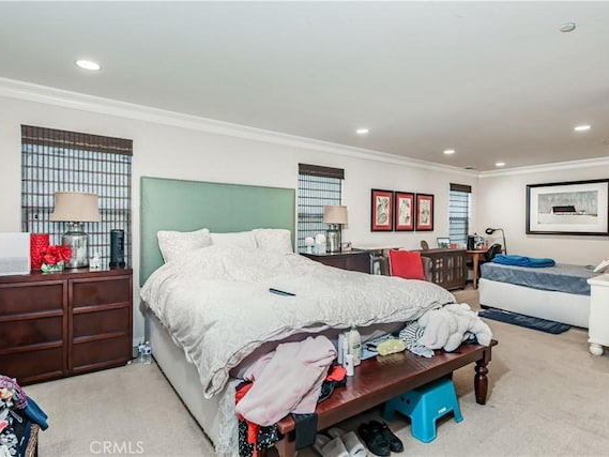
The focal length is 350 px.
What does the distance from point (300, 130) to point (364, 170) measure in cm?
169

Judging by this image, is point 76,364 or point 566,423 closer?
point 566,423

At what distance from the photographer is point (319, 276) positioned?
3.02 metres

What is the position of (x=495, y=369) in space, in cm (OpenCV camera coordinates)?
(170, 126, 317)

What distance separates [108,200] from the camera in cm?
342

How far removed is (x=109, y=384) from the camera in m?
2.75

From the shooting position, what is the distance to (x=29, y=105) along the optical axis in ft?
9.89

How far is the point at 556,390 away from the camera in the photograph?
2814 millimetres

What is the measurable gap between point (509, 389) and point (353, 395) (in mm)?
1717

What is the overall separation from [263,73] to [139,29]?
92cm

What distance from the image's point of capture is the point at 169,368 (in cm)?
271

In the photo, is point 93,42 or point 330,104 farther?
point 330,104

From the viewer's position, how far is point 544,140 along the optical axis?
4.89 metres

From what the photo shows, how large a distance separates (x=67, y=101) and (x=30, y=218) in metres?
1.12

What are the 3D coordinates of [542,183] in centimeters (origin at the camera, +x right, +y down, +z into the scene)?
(456, -86, 686)

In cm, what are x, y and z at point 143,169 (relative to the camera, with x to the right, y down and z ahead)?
(-167, -61, 359)

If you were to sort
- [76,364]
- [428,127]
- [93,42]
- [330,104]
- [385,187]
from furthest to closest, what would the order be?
[385,187] → [428,127] → [330,104] → [76,364] → [93,42]

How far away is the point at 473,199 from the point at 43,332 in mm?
7818

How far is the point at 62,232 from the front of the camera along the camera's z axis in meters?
3.20

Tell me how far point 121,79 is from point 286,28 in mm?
1564

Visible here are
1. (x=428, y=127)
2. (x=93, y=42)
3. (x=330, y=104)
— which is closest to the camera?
(x=93, y=42)

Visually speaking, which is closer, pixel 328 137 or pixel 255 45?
pixel 255 45

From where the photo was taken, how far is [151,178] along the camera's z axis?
3611 mm
